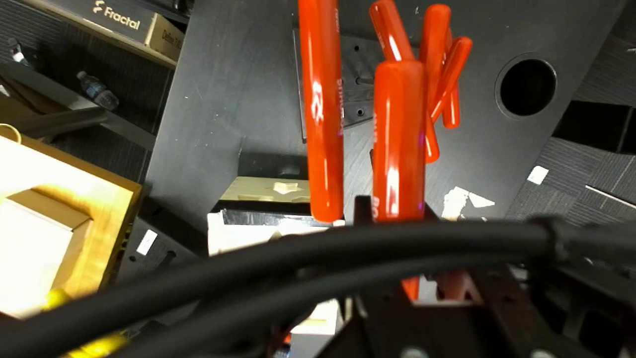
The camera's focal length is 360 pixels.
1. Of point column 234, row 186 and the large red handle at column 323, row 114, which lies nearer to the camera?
the large red handle at column 323, row 114
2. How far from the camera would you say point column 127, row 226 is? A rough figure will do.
0.52 meters
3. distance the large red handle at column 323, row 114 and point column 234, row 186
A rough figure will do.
0.32 meters
